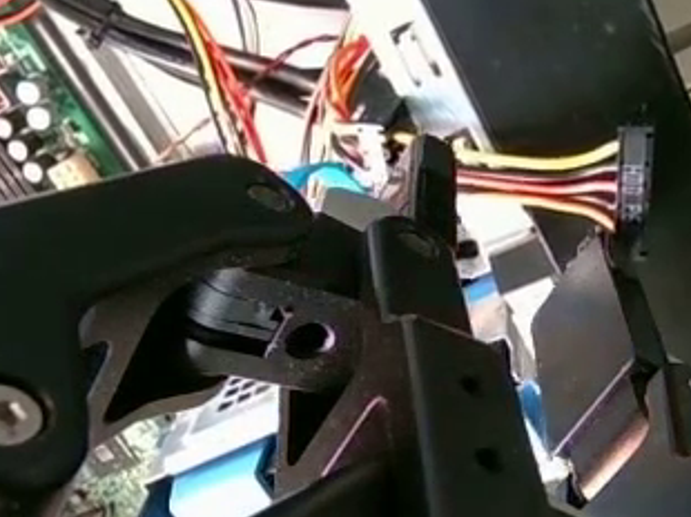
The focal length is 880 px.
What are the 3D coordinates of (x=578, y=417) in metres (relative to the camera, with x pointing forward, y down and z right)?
(0.129, 0.024, 0.035)

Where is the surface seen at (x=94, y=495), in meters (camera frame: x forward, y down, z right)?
(0.421, 0.111, -0.116)

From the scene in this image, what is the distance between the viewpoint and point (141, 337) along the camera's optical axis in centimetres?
10.7

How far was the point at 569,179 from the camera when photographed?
0.156 metres

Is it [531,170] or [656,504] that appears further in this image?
[531,170]

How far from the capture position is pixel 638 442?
0.113 meters

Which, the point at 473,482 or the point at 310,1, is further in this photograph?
the point at 310,1

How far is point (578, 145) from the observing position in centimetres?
15.9

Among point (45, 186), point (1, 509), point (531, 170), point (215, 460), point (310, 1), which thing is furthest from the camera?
point (45, 186)

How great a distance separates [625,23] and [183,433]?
0.544 ft

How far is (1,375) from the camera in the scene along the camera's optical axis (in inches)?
2.90

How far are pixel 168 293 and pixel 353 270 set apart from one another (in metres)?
0.028

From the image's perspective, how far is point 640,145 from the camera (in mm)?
148

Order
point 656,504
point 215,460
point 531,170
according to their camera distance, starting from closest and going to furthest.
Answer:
point 656,504, point 531,170, point 215,460

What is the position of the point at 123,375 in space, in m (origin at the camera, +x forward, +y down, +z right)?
(0.103, 0.013, -0.025)

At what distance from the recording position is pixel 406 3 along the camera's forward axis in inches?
6.25

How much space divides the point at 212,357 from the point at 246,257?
14 millimetres

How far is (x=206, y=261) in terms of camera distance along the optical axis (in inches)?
3.92

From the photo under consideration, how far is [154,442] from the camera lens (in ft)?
1.322

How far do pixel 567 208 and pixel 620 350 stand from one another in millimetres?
38

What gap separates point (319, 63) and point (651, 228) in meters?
0.146

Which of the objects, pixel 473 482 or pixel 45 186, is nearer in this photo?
pixel 473 482

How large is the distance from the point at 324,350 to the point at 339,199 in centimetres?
2.5
